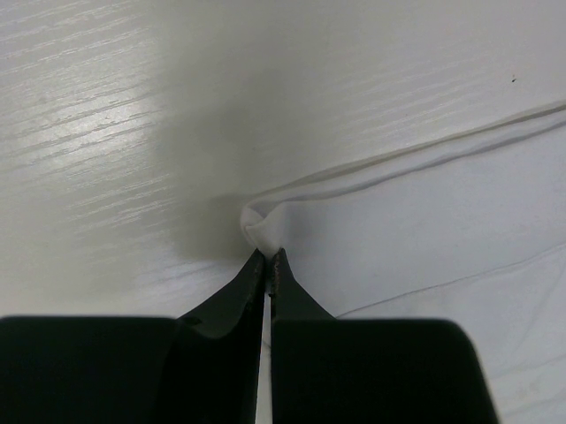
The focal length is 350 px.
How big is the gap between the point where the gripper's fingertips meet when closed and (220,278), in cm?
2.5

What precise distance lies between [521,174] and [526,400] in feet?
0.576

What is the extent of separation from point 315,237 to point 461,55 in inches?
3.68

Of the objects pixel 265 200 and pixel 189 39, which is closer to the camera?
pixel 189 39

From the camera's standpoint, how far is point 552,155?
0.527 feet

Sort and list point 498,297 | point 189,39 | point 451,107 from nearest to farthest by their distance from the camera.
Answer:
point 189,39
point 451,107
point 498,297

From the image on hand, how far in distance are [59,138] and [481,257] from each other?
0.635 feet

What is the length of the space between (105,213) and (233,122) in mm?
61

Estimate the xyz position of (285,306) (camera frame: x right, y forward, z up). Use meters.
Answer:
(0.001, 0.086, -0.022)

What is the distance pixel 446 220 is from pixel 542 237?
0.060 meters

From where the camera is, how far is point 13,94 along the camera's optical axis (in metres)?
0.111

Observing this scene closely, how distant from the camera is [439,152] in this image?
149 mm

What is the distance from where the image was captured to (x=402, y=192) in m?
0.153

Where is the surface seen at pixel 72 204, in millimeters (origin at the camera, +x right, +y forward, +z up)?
(-79, 129, 4)

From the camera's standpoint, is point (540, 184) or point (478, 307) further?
point (478, 307)

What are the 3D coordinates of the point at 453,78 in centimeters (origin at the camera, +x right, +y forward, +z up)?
(6.8, 13.7, 5.5)

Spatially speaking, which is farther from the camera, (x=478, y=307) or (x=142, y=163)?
(x=478, y=307)

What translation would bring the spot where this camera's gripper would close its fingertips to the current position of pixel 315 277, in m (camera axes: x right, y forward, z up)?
(0.021, 0.015, -0.013)

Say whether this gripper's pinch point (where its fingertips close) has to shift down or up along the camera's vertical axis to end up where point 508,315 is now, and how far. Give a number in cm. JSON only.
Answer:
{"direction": "down", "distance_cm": 4.1}

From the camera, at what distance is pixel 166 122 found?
0.124 meters

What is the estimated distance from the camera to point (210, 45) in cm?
11.7

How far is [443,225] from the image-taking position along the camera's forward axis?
0.164 meters

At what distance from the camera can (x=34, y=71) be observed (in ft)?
0.361

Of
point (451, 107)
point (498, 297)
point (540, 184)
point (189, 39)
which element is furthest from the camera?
point (498, 297)

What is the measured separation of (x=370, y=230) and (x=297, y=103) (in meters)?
0.066

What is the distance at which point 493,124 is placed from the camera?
0.149m

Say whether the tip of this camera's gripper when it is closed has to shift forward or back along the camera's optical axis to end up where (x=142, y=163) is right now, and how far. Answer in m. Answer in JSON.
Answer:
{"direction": "back", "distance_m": 0.021}
